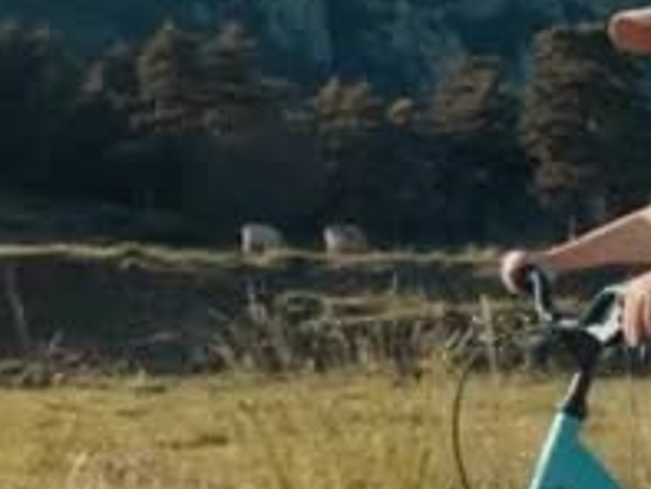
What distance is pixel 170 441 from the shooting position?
1013 cm

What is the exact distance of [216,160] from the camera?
66.2 m

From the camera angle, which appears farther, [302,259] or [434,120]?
[434,120]

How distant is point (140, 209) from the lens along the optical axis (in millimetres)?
68600

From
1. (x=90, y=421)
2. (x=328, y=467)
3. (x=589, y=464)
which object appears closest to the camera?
(x=589, y=464)

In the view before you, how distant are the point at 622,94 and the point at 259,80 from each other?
15081 millimetres

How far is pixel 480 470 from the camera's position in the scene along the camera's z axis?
6.04m

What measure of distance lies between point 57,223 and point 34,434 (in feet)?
175

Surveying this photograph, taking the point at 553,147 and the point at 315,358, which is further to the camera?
the point at 553,147

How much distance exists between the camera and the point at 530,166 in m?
69.5

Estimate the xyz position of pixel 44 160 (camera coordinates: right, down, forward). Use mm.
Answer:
(-11346, -3388, 74830)

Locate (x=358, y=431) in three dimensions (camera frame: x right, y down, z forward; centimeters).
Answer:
(11, 61, 599)

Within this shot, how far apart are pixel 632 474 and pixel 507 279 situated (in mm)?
2285

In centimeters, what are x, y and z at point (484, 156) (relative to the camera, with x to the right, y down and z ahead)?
(602, -331, 6980)

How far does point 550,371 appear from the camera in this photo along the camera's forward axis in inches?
359

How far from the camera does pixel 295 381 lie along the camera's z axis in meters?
6.77

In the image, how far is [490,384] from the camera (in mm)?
6992

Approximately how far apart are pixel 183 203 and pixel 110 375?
59.4 meters

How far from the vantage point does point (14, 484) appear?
5.65m

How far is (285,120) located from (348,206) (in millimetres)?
3861

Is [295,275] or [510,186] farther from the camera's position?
[510,186]

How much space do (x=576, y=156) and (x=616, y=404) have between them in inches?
2072

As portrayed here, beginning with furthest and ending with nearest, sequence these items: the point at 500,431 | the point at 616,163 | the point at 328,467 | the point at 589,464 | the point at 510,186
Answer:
1. the point at 510,186
2. the point at 616,163
3. the point at 500,431
4. the point at 328,467
5. the point at 589,464
